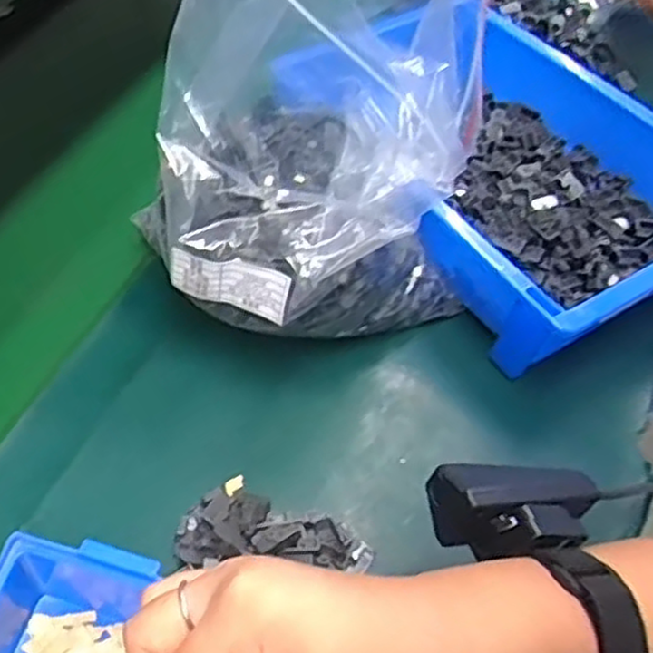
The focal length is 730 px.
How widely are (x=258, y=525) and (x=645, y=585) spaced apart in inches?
7.34

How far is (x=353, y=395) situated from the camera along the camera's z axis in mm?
472

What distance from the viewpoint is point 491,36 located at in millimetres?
655

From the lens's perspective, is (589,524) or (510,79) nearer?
(589,524)

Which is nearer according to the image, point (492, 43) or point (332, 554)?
point (332, 554)

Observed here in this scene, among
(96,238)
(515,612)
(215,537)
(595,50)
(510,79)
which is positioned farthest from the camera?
(595,50)

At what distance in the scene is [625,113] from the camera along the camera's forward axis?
1.961ft

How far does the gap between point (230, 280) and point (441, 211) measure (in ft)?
0.49

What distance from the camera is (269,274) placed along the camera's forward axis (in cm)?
41.0

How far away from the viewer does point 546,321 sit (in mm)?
453

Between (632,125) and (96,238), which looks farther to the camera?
(632,125)

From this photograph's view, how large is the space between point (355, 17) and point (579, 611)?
32.9 cm

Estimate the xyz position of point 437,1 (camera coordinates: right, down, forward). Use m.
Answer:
(0.058, -0.180, 0.426)

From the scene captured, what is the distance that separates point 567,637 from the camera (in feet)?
0.91

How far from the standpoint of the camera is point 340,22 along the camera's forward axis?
1.437ft

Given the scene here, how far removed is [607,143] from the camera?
613 mm

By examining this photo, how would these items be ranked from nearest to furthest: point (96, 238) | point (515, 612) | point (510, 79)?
point (515, 612) → point (96, 238) → point (510, 79)

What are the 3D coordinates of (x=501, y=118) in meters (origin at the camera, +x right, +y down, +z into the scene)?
(0.139, -0.171, 0.640)

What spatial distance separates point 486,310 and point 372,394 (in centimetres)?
9.6

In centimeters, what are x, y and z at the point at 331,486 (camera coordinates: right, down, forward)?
(0.1, 9.6, 43.7)

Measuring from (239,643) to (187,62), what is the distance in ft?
0.94

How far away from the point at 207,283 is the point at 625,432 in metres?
0.28

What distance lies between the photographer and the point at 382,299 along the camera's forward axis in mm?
473
